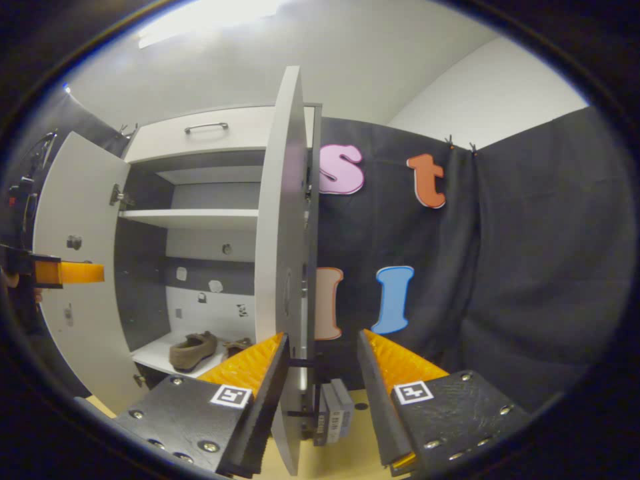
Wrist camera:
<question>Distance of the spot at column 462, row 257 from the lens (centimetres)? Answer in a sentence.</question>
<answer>I'd say 67.4 cm.</answer>
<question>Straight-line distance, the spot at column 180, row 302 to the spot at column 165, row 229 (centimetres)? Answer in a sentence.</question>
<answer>My estimate is 30.3 cm.</answer>
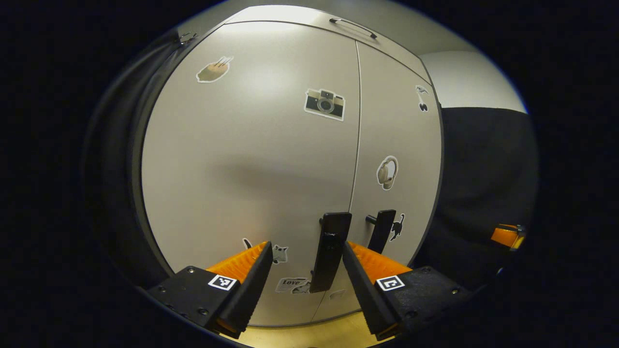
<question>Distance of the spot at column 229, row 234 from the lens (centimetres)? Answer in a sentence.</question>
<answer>I'd say 13.1 cm.</answer>
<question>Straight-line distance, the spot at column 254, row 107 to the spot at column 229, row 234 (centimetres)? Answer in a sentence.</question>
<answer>My estimate is 14.3 cm.</answer>
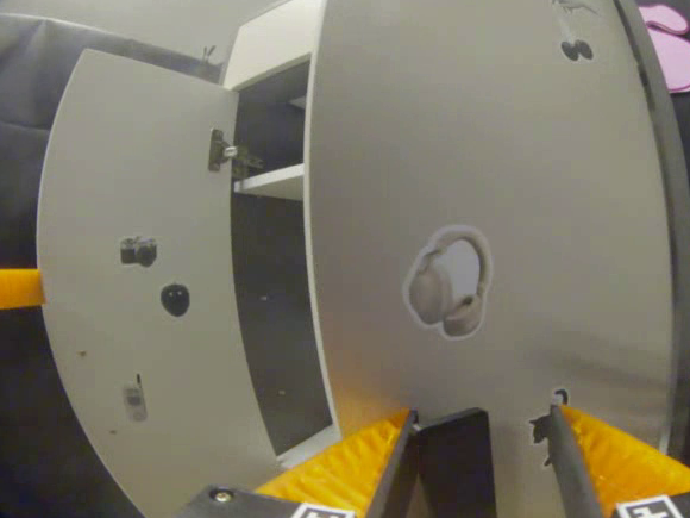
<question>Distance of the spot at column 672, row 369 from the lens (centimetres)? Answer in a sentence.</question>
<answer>I'd say 19.1 cm.</answer>
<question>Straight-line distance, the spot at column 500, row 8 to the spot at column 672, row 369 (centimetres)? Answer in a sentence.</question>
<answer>My estimate is 30.6 cm.</answer>
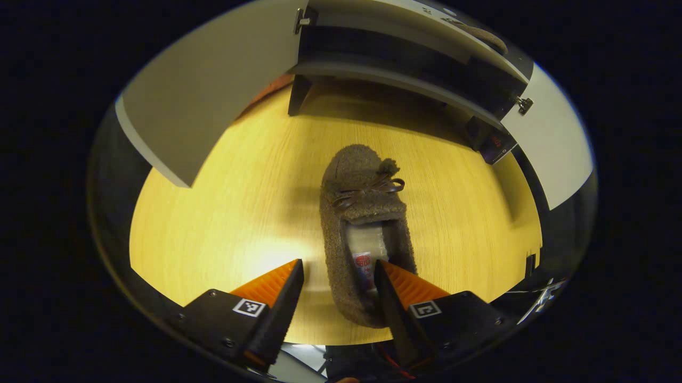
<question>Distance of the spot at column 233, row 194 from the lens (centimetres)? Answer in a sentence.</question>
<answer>I'd say 20.6 cm.</answer>
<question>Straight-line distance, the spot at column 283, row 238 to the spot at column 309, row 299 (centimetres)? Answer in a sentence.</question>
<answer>My estimate is 9.0 cm.</answer>
